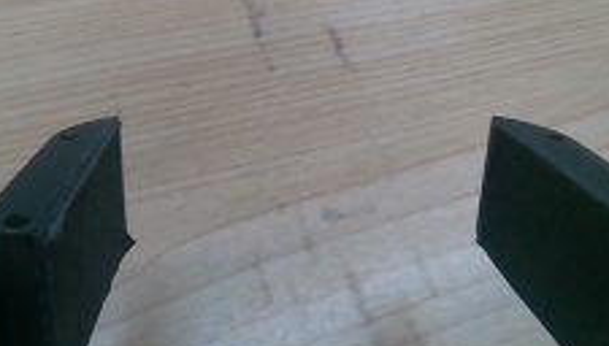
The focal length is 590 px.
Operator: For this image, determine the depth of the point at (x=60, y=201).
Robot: Around 7.1 centimetres.
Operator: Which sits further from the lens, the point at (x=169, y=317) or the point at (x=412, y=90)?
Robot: The point at (x=412, y=90).
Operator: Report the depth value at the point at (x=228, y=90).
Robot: Around 15.6 centimetres.
